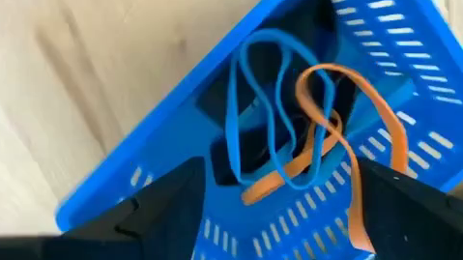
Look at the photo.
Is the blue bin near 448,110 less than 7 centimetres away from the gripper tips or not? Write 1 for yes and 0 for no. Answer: 0
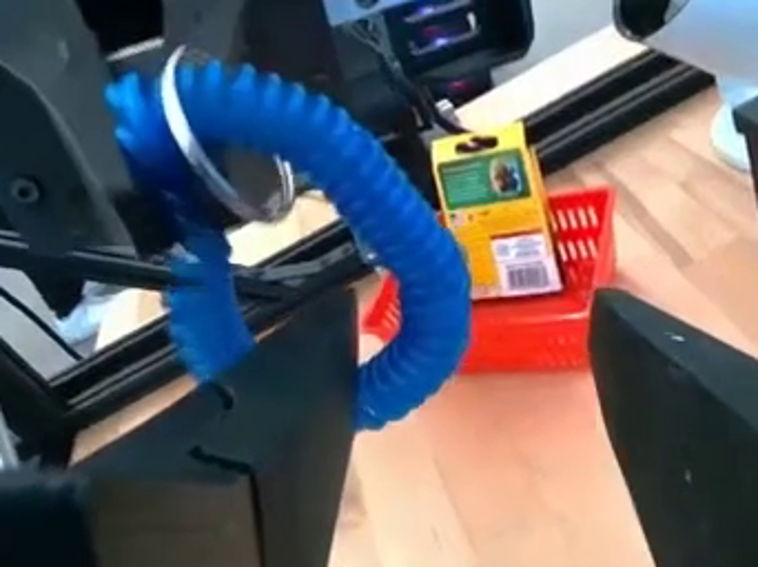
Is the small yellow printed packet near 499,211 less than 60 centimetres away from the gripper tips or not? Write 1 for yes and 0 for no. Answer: 1
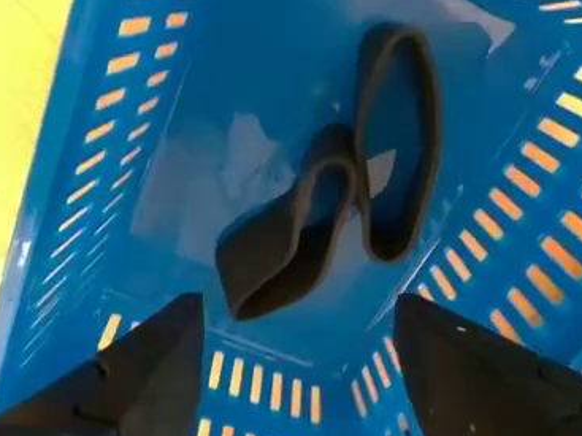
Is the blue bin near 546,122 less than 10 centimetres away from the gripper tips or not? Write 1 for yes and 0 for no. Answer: 1
